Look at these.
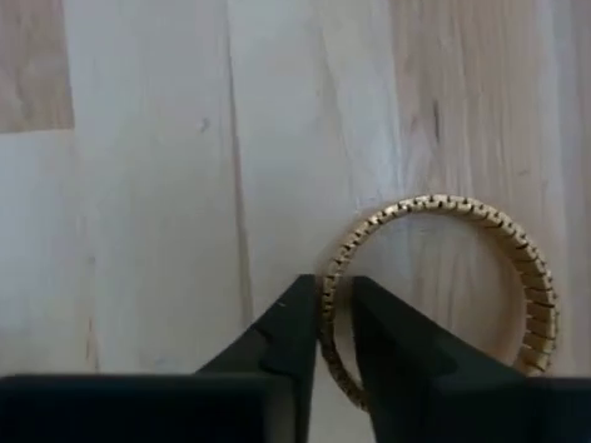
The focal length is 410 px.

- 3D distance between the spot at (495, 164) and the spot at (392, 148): 0.03 metres
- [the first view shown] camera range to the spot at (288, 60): 0.11 metres
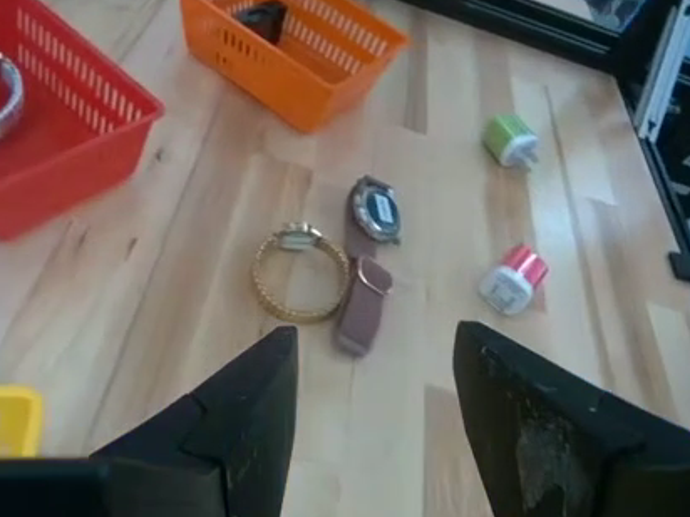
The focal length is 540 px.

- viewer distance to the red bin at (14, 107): 0.31 metres
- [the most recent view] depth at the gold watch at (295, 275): 0.33 metres
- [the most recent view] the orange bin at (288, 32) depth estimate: 0.46 metres
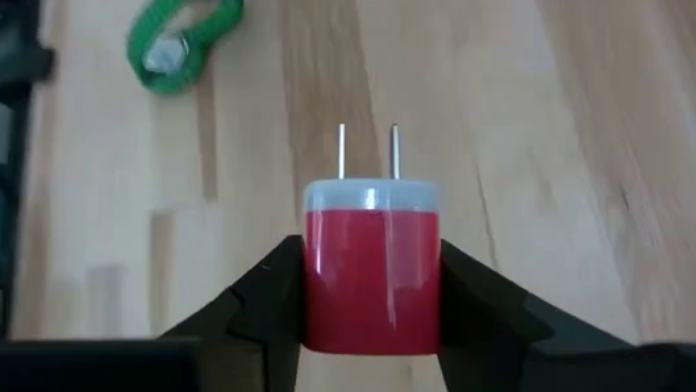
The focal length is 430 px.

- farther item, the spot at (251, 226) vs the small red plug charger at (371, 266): The spot at (251, 226)
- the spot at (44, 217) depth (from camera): 0.26 metres
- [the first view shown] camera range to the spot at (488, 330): 0.11 metres
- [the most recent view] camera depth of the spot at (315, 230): 0.09 metres
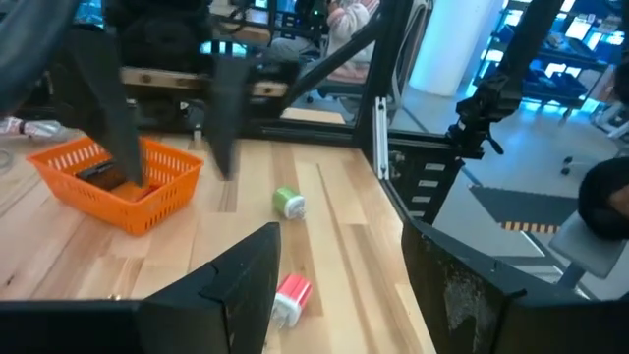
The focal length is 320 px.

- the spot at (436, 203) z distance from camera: 0.73 metres
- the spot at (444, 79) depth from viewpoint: 4.00 metres
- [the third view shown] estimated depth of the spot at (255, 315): 0.07 metres
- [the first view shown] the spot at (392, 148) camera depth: 0.11 metres
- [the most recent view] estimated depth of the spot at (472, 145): 0.68 metres
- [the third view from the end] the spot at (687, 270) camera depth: 0.44 metres
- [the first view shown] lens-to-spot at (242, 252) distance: 0.11 metres
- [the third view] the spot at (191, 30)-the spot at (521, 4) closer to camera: The spot at (521, 4)
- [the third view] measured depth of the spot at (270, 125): 0.23 metres
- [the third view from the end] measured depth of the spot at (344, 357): 0.31 metres
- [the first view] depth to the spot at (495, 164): 0.11 metres
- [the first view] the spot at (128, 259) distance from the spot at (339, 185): 0.06 metres
